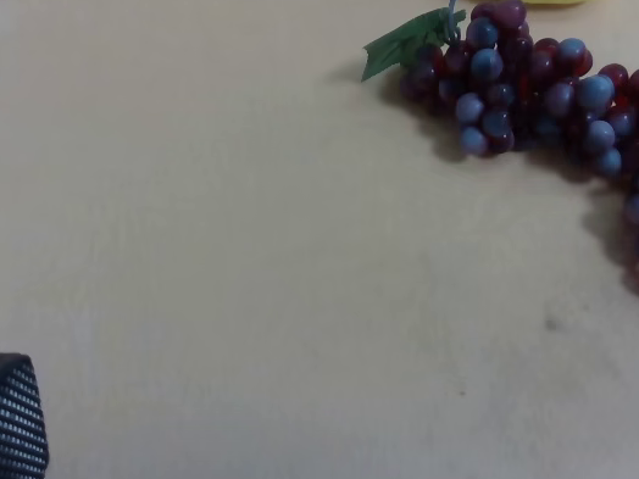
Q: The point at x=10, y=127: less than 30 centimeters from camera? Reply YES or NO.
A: NO
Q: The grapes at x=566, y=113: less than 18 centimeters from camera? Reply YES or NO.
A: NO
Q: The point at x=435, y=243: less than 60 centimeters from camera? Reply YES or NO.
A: YES
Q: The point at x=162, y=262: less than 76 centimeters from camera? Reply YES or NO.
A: YES
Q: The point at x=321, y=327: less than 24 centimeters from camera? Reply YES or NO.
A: NO
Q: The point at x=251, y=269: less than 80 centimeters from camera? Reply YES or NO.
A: YES
